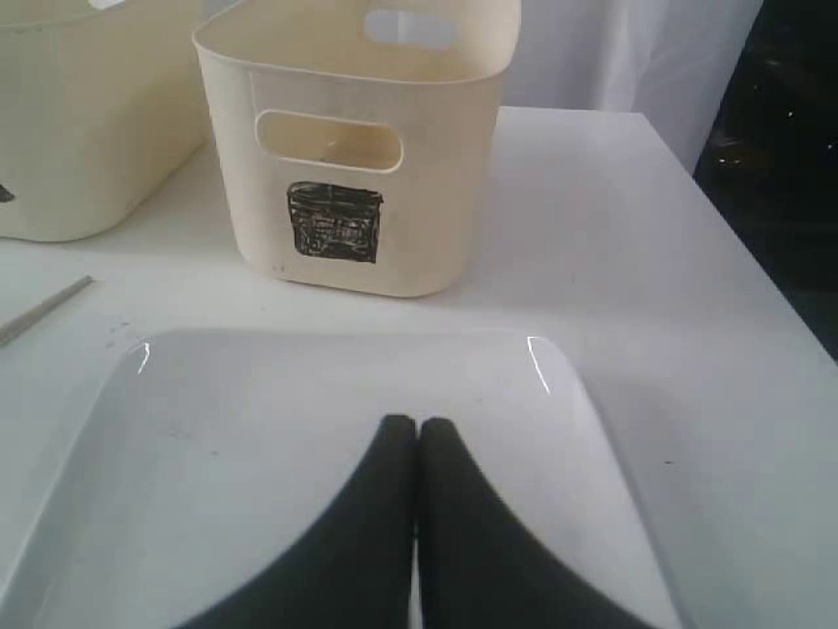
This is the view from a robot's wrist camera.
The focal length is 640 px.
(1) State the lateral offset of the white plate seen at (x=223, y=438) with respect to the gripper tips.
Options: 3.8 inches left | 3.8 inches right
Solution: 3.8 inches left
(2) The white plate — how far ahead of the fingertips along the approach axis?
Options: 7.1 inches | 12.4 inches
Solution: 7.1 inches
